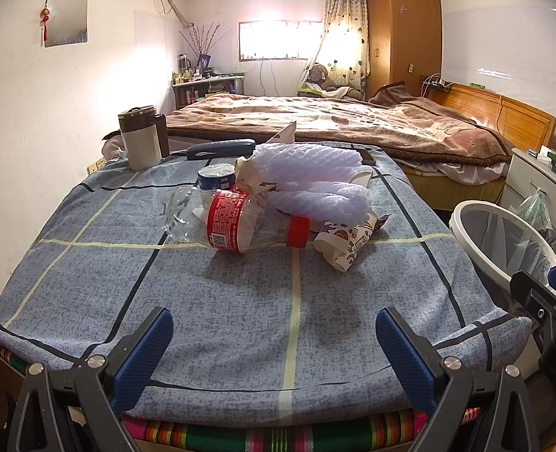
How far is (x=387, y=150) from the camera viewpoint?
0.81 metres

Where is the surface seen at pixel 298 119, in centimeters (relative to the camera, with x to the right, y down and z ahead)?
(9.8, -49.7, 109.0)

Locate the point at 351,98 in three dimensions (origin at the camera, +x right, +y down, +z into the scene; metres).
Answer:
(0.805, -1.398, 2.383)

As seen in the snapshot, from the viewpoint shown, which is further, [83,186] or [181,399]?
[83,186]

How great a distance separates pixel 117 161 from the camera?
0.46m

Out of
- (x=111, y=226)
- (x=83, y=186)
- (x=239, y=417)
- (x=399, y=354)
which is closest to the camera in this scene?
(x=399, y=354)

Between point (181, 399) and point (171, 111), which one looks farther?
point (171, 111)

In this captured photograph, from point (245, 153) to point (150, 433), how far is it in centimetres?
47.7

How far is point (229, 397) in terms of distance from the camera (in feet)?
0.37

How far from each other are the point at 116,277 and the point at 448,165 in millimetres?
1044

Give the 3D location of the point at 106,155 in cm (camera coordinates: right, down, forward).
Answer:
(-62.5, -26.6, 72.9)

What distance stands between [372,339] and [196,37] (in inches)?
126.43

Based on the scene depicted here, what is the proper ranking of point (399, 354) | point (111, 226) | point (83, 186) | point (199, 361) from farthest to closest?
1. point (83, 186)
2. point (111, 226)
3. point (199, 361)
4. point (399, 354)

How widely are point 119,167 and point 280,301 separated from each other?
18.71 inches

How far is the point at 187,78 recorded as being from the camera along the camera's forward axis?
2.22 metres

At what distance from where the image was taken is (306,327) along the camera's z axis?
17.6 centimetres

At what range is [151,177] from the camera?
41.6cm

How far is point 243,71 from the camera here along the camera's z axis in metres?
2.49

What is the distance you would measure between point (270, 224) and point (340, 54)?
9.470ft

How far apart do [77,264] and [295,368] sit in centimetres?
27.1

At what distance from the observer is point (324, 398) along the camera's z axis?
0.11 m

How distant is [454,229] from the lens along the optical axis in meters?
0.29

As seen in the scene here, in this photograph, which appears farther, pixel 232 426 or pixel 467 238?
pixel 467 238
